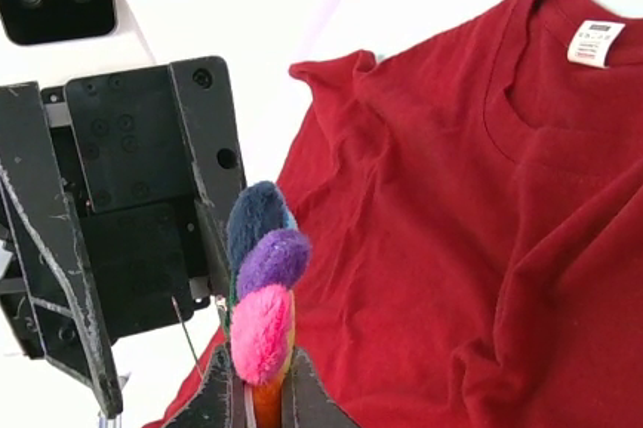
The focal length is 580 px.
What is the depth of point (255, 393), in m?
0.11
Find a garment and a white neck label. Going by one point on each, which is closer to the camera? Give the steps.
Garment: pixel (517, 295), depth: about 24.3 cm
White neck label: pixel (593, 42), depth: about 27.6 cm
Compare the depths: 24.3 < 27.6
Answer: garment
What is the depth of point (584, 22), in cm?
28.5
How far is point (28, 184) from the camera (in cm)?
19.0
